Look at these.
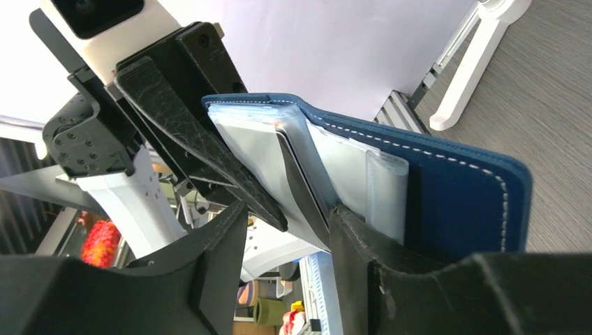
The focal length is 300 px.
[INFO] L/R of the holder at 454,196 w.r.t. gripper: right
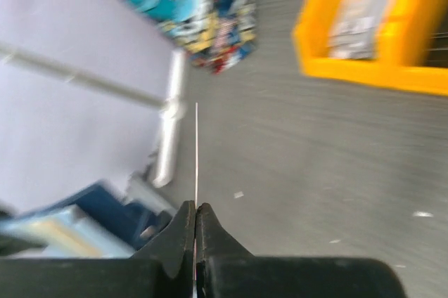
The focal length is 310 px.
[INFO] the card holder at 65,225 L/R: left
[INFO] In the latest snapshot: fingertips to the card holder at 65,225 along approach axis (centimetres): 6
